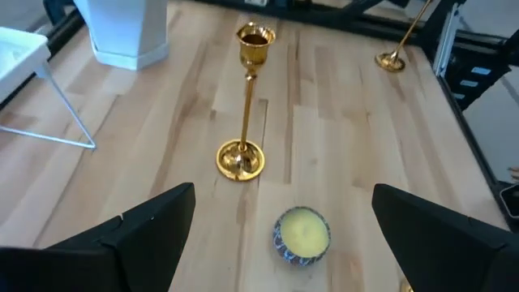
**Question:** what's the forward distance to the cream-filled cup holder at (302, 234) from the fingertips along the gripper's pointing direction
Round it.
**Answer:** about 6 inches

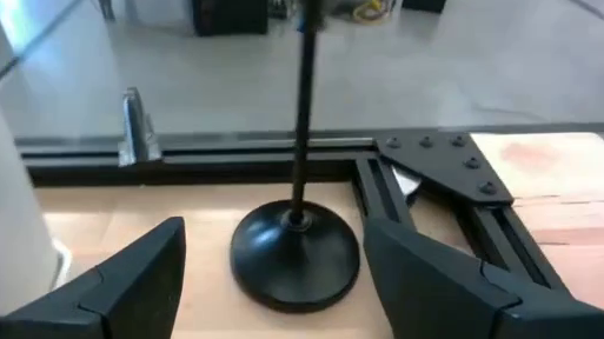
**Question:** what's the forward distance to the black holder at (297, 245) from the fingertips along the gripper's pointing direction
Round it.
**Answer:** about 3 inches

